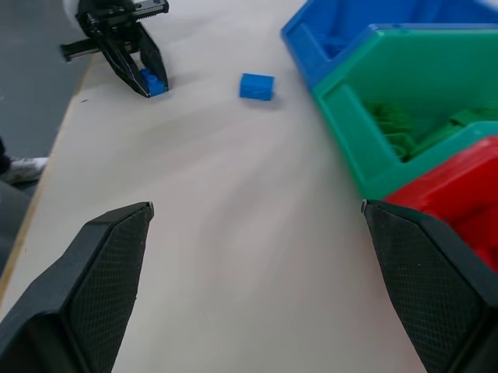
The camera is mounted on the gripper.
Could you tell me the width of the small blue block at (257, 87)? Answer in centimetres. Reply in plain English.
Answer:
The span of the small blue block at (257, 87) from edge to edge is 3.0cm.
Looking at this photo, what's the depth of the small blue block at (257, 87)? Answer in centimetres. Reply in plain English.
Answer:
Seen from the camera, the small blue block at (257, 87) lies at a depth of 28.8cm.
